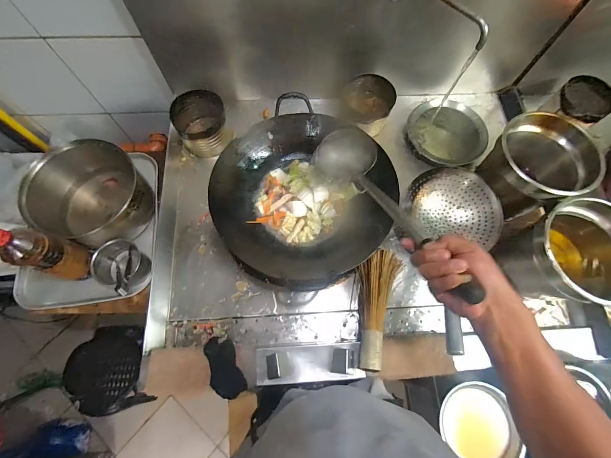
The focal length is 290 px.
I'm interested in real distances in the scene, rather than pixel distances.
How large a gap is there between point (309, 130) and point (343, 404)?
0.65 meters

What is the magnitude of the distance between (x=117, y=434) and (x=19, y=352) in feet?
2.02

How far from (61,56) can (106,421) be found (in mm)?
1392

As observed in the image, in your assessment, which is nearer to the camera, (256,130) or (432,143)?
(256,130)

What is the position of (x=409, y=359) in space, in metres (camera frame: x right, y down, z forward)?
(0.243, 0.305, 0.671)

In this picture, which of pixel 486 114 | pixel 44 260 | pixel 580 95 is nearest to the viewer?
pixel 44 260

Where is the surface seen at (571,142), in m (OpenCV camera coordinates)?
(0.655, -0.213, 0.706)

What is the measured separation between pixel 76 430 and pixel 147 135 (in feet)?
4.09

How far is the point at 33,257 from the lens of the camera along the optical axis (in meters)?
0.63

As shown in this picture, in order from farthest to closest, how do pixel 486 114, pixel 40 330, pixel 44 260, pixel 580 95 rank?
pixel 40 330, pixel 486 114, pixel 580 95, pixel 44 260

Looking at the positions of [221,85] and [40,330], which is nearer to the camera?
[221,85]

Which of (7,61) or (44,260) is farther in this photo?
(7,61)

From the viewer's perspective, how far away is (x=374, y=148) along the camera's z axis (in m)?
0.69

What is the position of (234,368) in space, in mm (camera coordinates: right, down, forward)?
(-163, 321, 663)

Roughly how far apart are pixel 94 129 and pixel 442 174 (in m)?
1.26

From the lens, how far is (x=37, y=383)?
1303 mm

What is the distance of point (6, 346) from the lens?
132.4 centimetres

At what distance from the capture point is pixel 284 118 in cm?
77.7

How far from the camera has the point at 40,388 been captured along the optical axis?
1.30m

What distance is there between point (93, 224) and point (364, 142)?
78.9 centimetres

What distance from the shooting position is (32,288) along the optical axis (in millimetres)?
785

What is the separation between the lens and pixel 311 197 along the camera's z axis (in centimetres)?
75.9

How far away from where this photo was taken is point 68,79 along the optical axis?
102.4 cm
